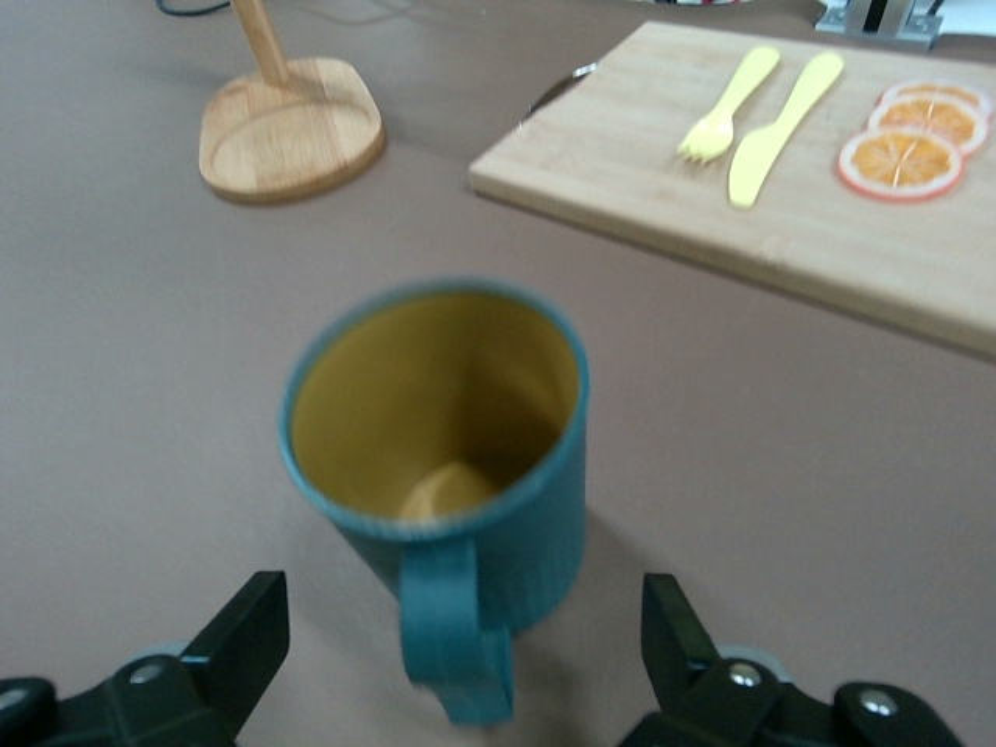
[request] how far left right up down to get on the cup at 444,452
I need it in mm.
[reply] left by 13 millimetres and up by 27 millimetres
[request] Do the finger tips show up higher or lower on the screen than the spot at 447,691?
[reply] higher
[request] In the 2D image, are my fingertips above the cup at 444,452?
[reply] no
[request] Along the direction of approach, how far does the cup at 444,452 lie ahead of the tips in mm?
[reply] roughly 77 millimetres
